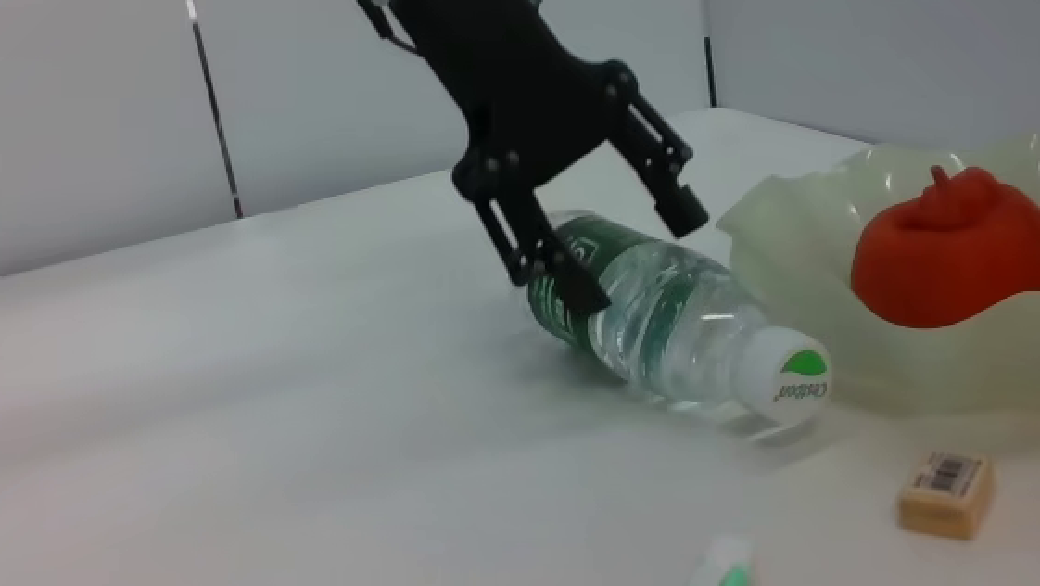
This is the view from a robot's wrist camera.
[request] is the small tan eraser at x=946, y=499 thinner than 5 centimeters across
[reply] Yep
